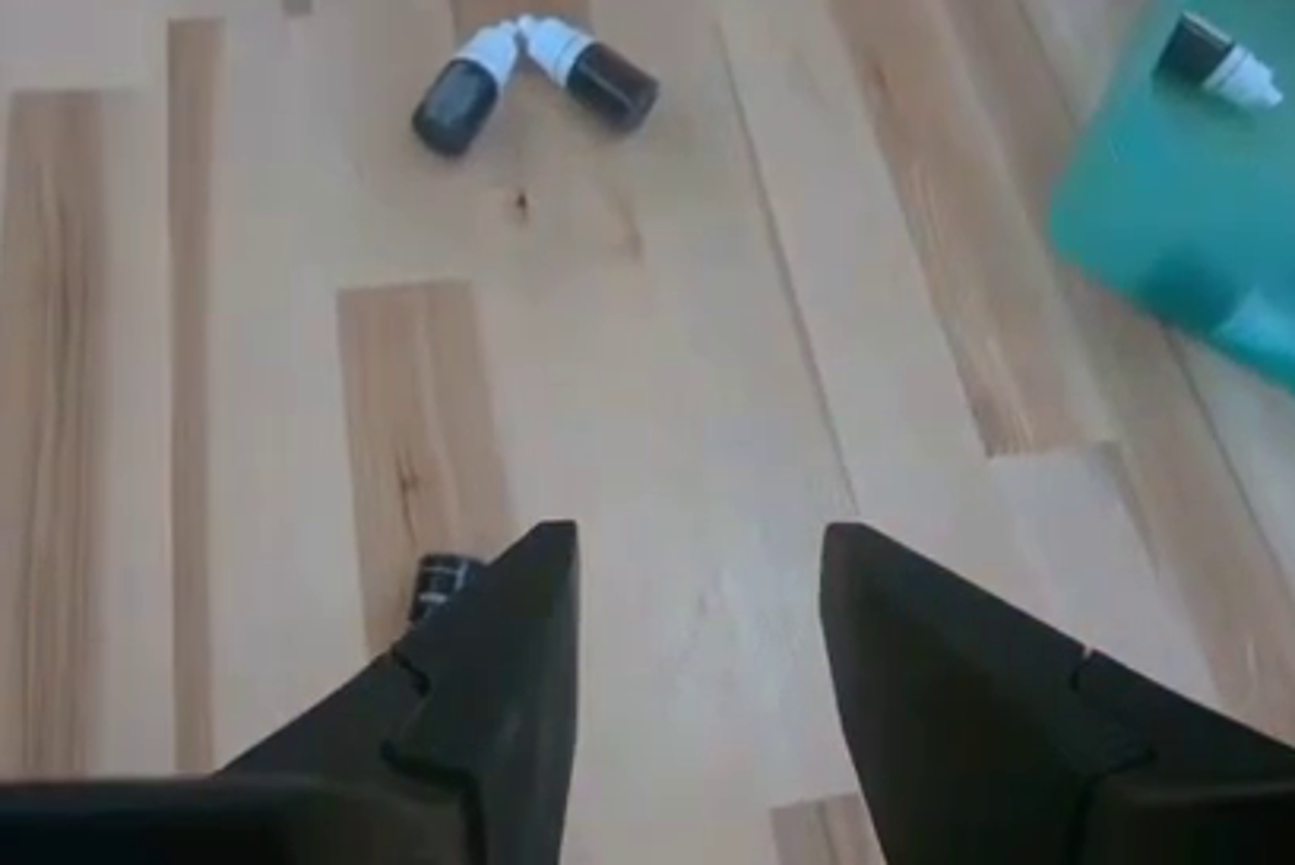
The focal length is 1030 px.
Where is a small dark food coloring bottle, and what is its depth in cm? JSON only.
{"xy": [606, 80], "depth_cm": 31.3}
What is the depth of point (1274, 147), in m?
0.367
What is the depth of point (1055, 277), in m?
0.328
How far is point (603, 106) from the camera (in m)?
0.316
